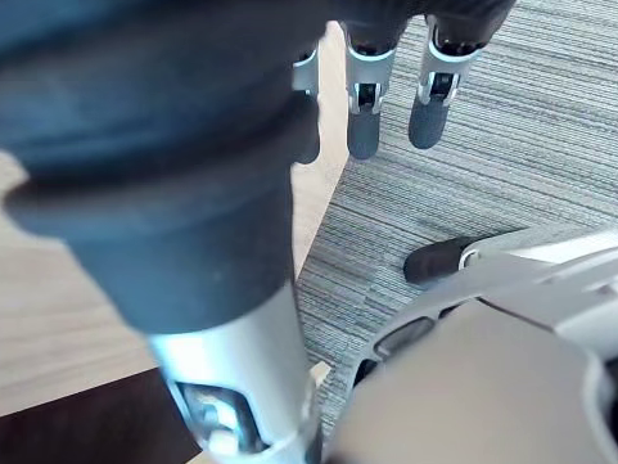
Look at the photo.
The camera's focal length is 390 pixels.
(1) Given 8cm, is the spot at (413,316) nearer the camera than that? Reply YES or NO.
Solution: NO
